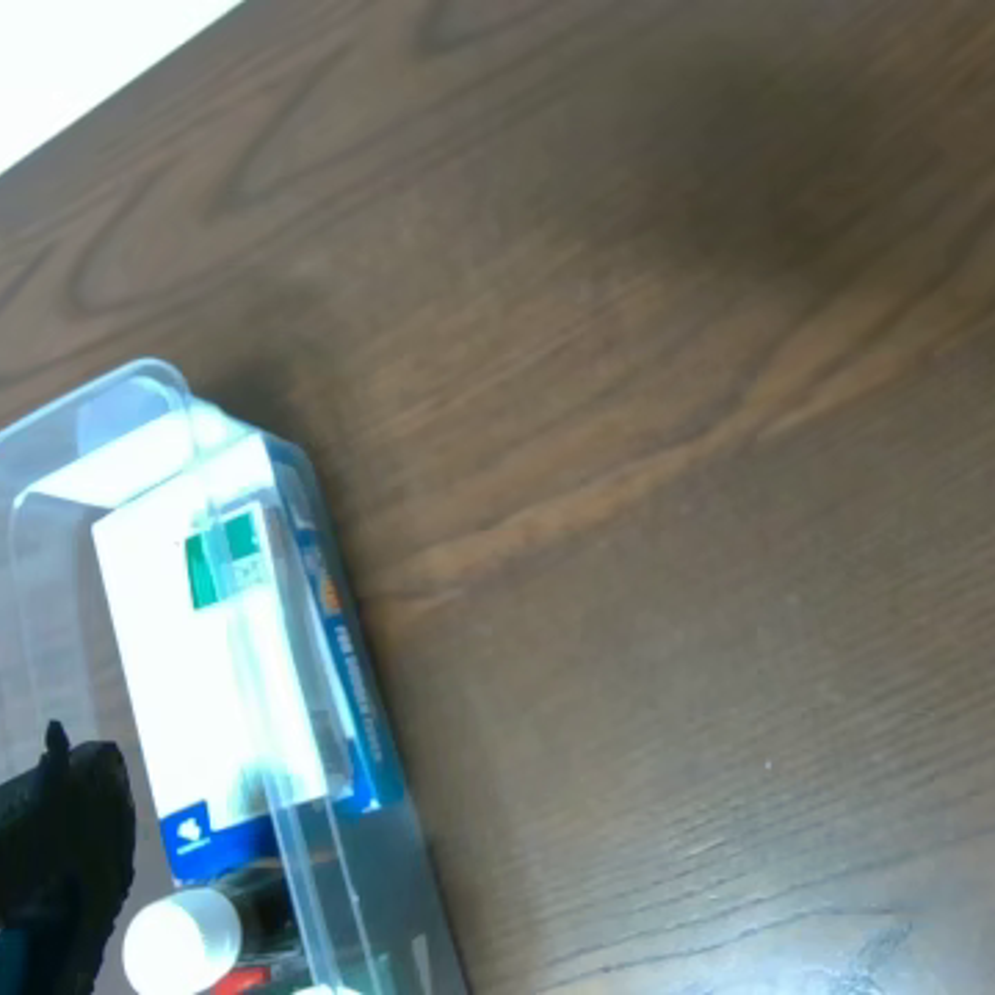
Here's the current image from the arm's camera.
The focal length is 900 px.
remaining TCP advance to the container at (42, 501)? Still 280 mm.
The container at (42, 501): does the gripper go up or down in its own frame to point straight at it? Move down.
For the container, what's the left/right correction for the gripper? Close to 233 mm to the left.
